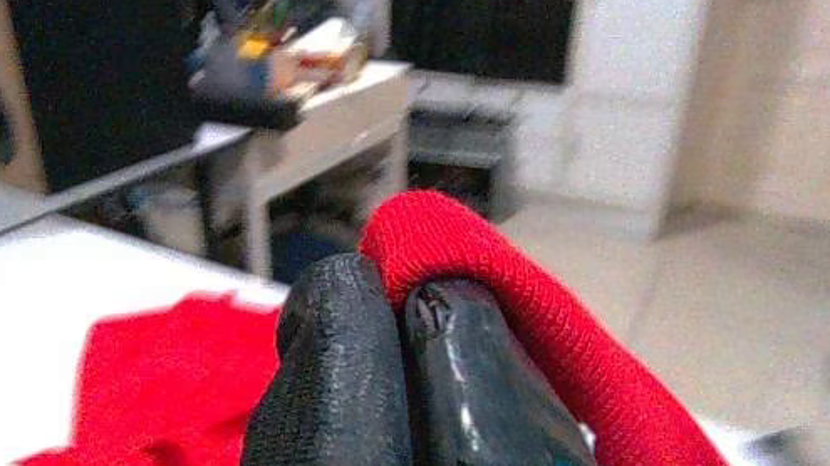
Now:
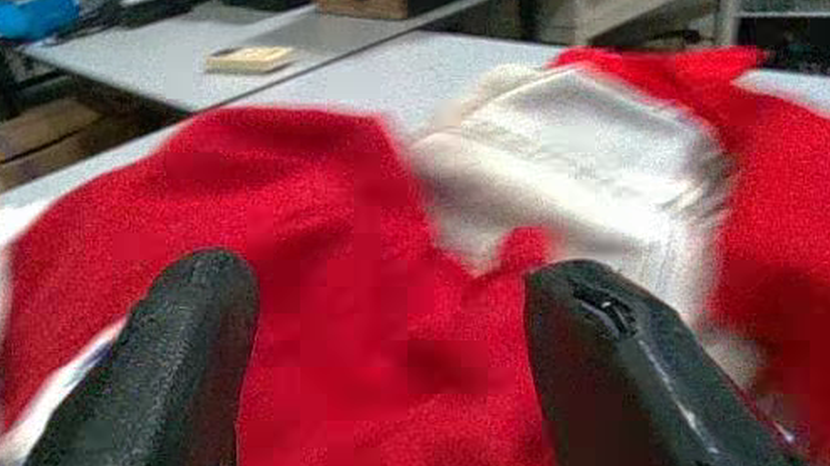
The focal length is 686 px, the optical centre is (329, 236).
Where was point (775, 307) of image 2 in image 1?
out of view
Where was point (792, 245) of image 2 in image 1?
out of view
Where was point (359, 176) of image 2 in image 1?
out of view
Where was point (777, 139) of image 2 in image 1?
out of view
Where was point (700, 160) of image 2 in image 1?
out of view
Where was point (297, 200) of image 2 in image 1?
out of view
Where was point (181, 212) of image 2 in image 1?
out of view
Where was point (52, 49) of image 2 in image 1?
out of view
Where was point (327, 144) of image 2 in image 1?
out of view
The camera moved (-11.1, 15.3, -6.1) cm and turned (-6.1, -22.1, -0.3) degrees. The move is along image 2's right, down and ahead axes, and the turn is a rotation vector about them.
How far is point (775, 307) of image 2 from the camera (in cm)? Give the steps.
Same point in image 1: out of view, so can't triangulate
Estimated depth ~ 21.1 cm
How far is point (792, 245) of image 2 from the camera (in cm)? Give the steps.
Same point in image 1: out of view, so can't triangulate
Estimated depth ~ 21.4 cm
